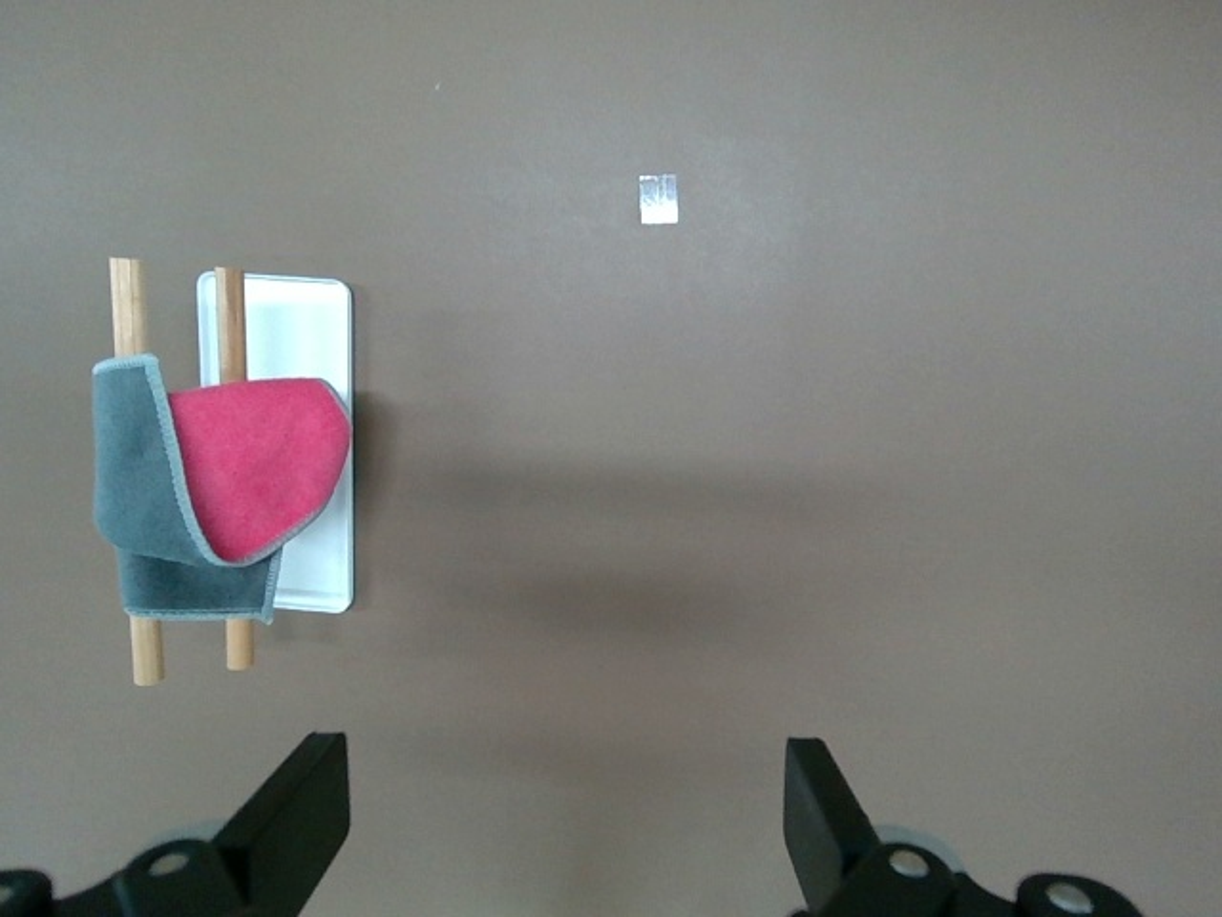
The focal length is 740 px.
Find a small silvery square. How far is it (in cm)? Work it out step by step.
Pixel: (659, 195)
Opposite edges: (658, 174), (658, 224)
Span in pixels = 224 - 174 = 50 px
True span ≈ 3.2 cm
Depth = focal length × true span / span in pixels = 740 × 3.2 / 50 = 47.4 cm
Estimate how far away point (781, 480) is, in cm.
52.4
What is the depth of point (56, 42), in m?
0.494
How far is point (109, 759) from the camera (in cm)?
59.3
